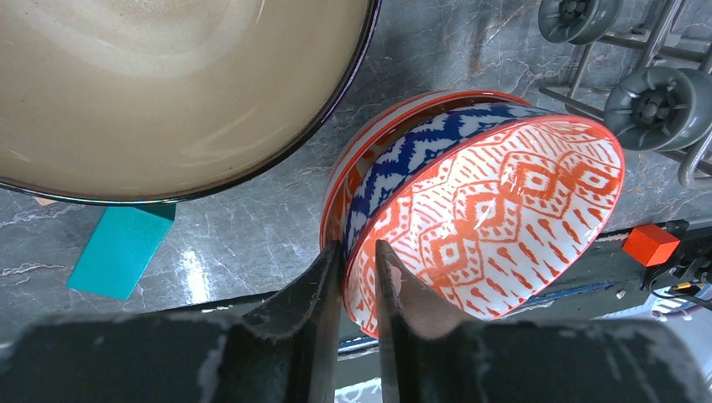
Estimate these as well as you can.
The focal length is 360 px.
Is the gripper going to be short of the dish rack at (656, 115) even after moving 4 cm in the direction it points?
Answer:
No
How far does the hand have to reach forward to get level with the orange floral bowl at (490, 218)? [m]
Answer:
For the fingertips to be even with the orange floral bowl at (490, 218), the arm must advance 0.029 m.
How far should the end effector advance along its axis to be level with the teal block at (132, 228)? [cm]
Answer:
To be level with the teal block at (132, 228), the gripper must still advance 0.8 cm.
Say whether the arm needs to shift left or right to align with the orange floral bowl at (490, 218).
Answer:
Measured against the claw, the orange floral bowl at (490, 218) lies right.
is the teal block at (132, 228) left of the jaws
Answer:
Yes
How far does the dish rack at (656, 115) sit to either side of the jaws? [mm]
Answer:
The lateral move that lines the hand up with the dish rack at (656, 115) is 106 mm right.
